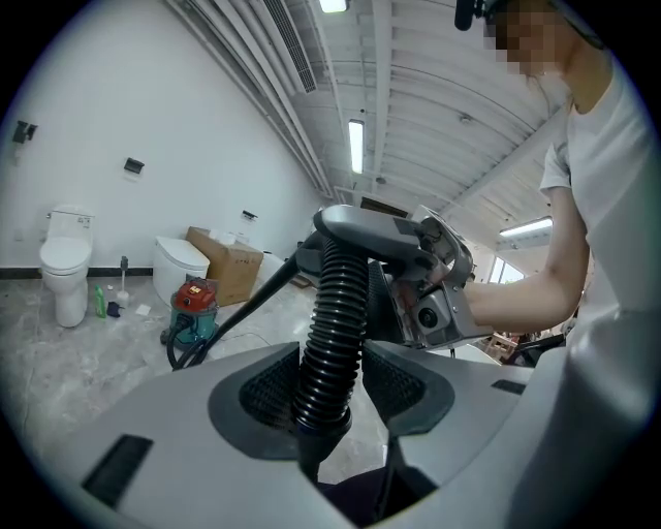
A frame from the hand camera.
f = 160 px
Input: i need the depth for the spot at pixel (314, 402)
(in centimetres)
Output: About 7.3 centimetres.
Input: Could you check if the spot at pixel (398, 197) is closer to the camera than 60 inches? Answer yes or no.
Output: no
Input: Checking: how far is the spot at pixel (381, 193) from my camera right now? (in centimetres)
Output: Maybe 343.7 centimetres.
